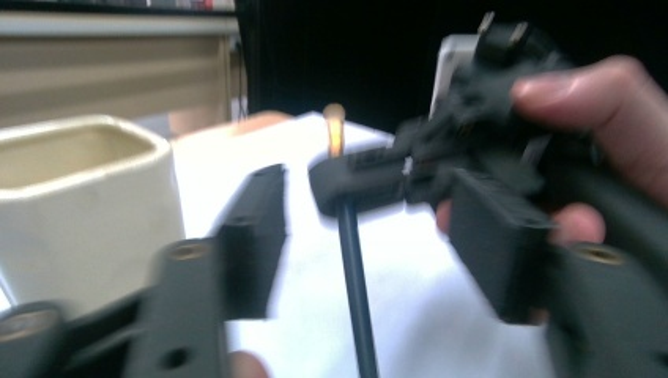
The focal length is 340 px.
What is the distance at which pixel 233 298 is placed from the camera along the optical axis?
0.082 metres

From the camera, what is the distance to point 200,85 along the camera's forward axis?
5.502 ft

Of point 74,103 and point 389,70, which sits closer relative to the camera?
point 389,70

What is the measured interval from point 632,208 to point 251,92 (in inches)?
61.19

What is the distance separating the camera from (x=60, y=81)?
1.236 metres

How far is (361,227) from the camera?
1.044 feet

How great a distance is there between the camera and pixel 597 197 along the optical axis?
0.123 m

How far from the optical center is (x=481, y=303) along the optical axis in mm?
246

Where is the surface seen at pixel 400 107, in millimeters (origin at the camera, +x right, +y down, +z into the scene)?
(218, -255, 1084)

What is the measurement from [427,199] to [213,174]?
0.298 m

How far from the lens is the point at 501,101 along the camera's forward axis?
13.5 cm

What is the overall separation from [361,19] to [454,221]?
43.64 inches

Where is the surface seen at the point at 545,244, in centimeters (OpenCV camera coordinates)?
(4.5, 1.2, 7.2)

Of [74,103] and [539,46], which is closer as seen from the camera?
[539,46]

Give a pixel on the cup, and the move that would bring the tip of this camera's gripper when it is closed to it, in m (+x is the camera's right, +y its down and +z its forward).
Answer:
(81, 207), offset (-0.120, 0.002, 0.035)

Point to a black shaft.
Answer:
(358, 284)

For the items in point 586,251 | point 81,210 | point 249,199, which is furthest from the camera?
point 81,210

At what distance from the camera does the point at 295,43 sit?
127.2cm

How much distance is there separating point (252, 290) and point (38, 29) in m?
1.490
